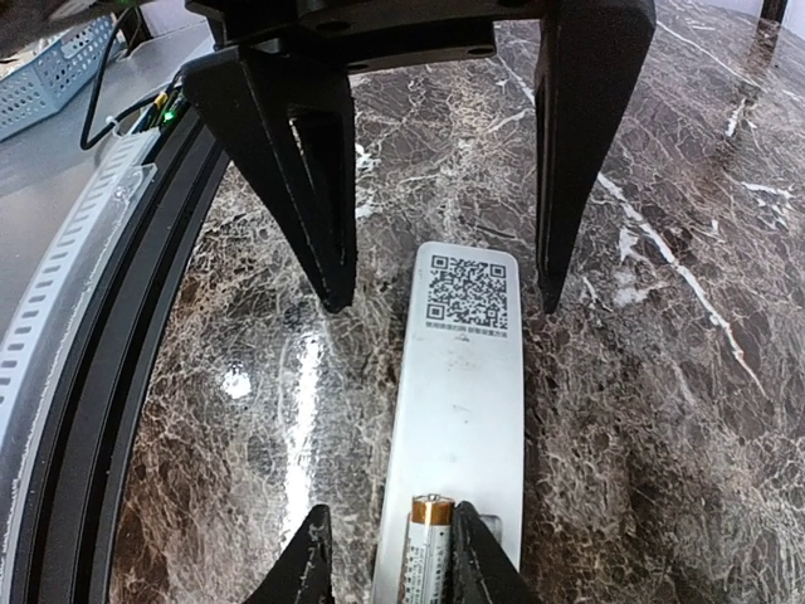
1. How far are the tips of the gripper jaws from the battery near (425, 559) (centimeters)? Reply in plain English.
The Euclidean distance from the gripper fingertips to the battery near (425, 559) is 1.2 cm.
